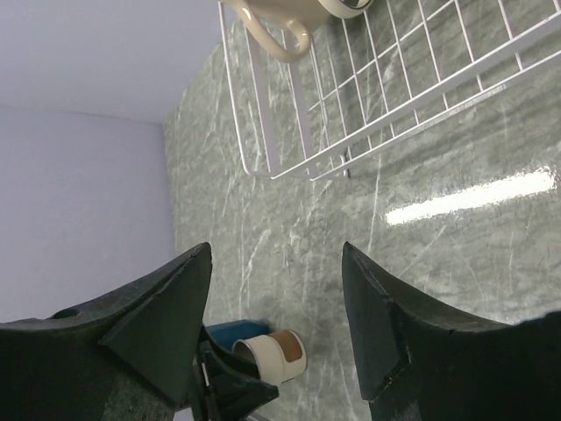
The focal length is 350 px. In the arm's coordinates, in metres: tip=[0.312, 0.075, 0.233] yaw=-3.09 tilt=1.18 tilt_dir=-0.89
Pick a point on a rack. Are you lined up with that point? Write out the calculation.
Rack: pixel (524, 66)
Spot straight below the gripper: (507, 228)
Gap right in the image ≈ 0.010 m
Gap up in the image ≈ 0.126 m
Image right, in the arm's axes = (cos(yaw), sin(yaw)) = (cos(-3.09), sin(-3.09)) = (-0.999, -0.052)
Image up, in the arm's axes = (-sin(yaw), cos(yaw)) = (0.052, -0.999)
Move = gap right × image right + gap up × image up = 0.010 × (-0.999, -0.052) + 0.126 × (0.052, -0.999) = (-0.003, -0.126) m
Goal = tip + move = (0.312, 0.075) + (-0.003, -0.126) = (0.309, -0.051) m
Length of the move = √((-0.003)² + (-0.126)²) = 0.126 m
Lined up (within 0.02 m)? 0.126 ≥ 0.02, so no
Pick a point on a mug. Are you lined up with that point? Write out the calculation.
Mug: pixel (301, 17)
Spot straight below the gripper: (507, 228)
Gap right in the image ≈ -0.167 m
Gap up in the image ≈ 0.214 m
Image right, in the arm's axes = (cos(yaw), sin(yaw)) = (cos(-3.09), sin(-3.09)) = (-0.999, -0.052)
Image up, in the arm's axes = (-sin(yaw), cos(yaw)) = (0.052, -0.999)
Move = gap right × image right + gap up × image up = -0.167 × (-0.999, -0.052) + 0.214 × (0.052, -0.999) = (0.178, -0.205) m
Goal = tip + move = (0.312, 0.075) + (0.178, -0.205) = (0.490, -0.130) m
Length of the move = √(0.178² + (-0.205)²) = 0.271 m
Lined up (within 0.02 m)? 0.271 ≥ 0.02, so no
